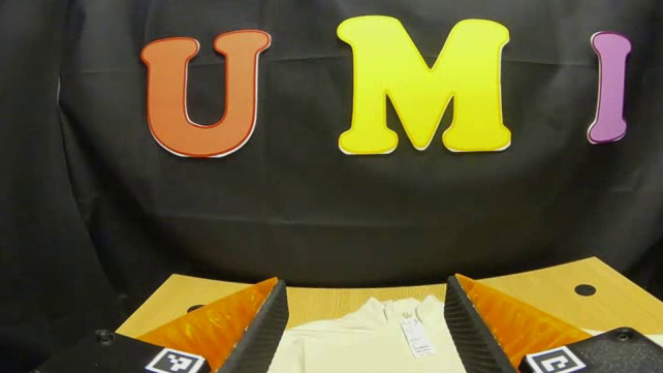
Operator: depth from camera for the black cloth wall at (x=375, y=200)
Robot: About 62.4 cm.
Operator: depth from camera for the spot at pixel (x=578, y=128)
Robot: About 53.4 cm.
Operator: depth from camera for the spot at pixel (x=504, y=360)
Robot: About 7.7 cm.
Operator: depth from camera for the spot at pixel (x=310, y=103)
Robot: About 58.4 cm.
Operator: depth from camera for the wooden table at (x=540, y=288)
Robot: About 59.3 cm.
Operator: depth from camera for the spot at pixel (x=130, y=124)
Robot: About 63.4 cm.
